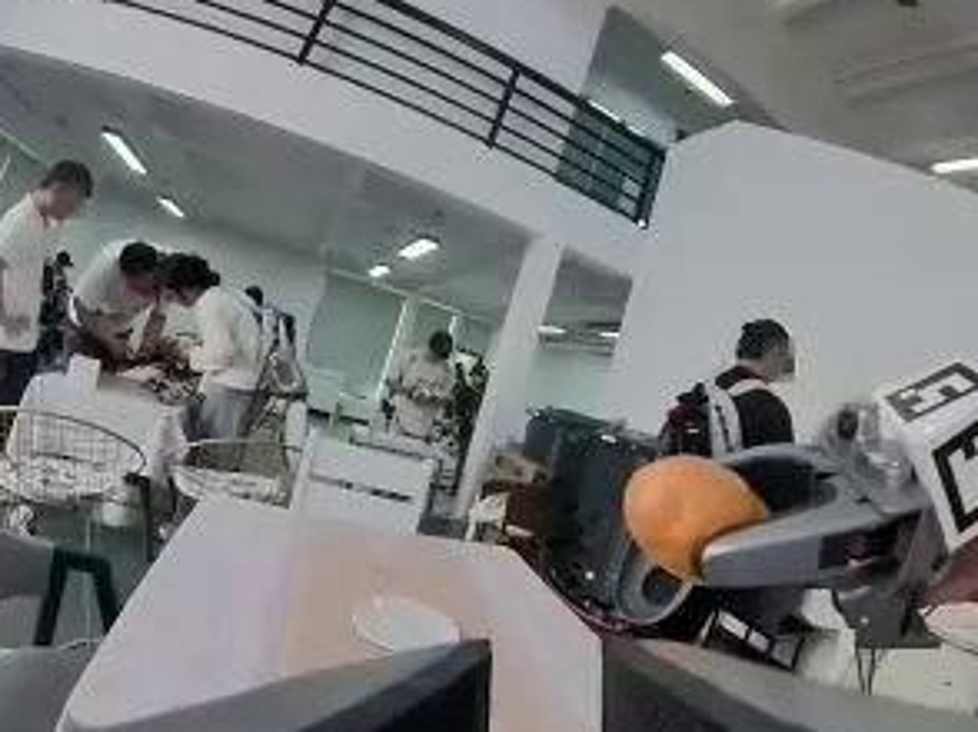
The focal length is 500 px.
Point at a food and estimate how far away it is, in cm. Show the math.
Pixel: (683, 514)
Endpoints: (640, 547), (730, 469)
Size in pixels = √((730 − 640)² + (547 − 469)²) = 119 px
Actual size ≈ 6.7 cm
Depth = focal length × actual size / size in pixels = 500 × 6.7 / 119 = 28.2 cm
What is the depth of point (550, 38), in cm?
383.2
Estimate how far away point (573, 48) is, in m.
3.950
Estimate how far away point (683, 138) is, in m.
4.613
